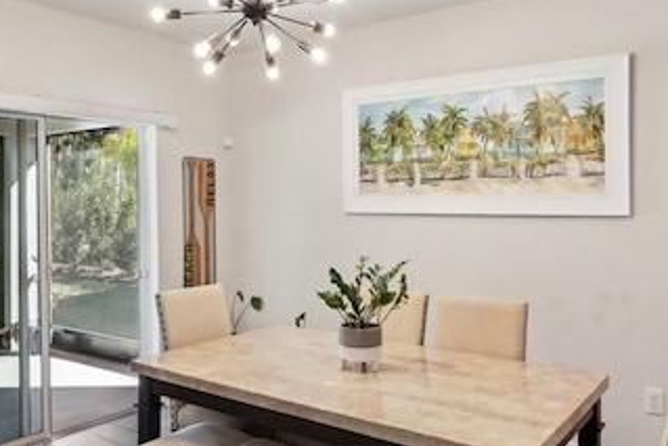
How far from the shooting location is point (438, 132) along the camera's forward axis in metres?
3.92

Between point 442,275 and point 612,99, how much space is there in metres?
1.36

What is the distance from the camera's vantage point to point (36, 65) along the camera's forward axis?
366 centimetres

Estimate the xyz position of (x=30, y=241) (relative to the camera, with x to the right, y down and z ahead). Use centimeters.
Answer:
(-185, 11, 375)

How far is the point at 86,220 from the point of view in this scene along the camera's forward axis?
4.30 metres

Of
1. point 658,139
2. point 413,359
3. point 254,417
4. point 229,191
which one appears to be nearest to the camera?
point 254,417

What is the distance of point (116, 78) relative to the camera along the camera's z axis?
162 inches

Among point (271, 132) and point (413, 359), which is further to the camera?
point (271, 132)

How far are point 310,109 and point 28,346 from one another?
2.41 m

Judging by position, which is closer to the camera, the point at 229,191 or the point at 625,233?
the point at 625,233

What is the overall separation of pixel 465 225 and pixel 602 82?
1067 millimetres

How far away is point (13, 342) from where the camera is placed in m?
3.73

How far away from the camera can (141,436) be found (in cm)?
263

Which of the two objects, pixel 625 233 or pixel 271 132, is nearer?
pixel 625 233

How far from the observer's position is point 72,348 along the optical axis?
505 cm

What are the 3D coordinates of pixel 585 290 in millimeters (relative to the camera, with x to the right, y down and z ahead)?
(1333, 355, 3536)

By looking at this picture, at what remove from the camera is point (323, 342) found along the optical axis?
3031 mm

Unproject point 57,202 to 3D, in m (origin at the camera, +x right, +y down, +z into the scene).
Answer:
(-1.81, -0.14, 4.04)

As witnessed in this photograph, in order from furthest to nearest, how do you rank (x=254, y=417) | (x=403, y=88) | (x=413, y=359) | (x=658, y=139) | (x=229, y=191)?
1. (x=229, y=191)
2. (x=403, y=88)
3. (x=658, y=139)
4. (x=413, y=359)
5. (x=254, y=417)

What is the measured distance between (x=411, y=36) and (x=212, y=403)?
267 centimetres

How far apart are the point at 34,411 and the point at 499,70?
342 cm

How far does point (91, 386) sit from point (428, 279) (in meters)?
2.59

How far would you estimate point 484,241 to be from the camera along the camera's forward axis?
3.82 metres
